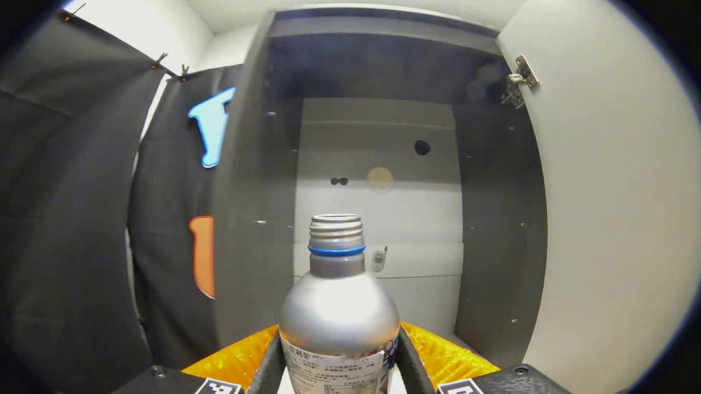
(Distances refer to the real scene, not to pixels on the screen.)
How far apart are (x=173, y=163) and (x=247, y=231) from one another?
2.254ft

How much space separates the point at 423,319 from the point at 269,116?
50.0 cm

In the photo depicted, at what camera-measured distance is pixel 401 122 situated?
1.775 feet

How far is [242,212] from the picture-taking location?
0.24m

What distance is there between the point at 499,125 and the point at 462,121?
15.4cm

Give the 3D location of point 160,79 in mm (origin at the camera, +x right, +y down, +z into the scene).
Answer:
(-741, -549, 680)

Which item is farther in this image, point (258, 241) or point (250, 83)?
point (258, 241)

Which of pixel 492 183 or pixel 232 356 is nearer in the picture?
pixel 232 356

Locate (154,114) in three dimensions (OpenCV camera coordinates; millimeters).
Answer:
(-741, -379, 702)

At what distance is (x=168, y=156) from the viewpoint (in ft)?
2.32

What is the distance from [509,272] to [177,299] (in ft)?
2.85

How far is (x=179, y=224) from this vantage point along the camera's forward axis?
65.7 centimetres

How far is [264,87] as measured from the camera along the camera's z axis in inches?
10.98

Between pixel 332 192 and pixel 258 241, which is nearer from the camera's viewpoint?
pixel 258 241

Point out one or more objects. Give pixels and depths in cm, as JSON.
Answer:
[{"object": "upright bottle", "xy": [338, 338], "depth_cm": 8.6}]

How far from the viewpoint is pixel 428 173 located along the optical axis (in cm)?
51.2

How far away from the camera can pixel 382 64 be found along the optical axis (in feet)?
1.23

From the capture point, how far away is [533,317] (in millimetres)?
231
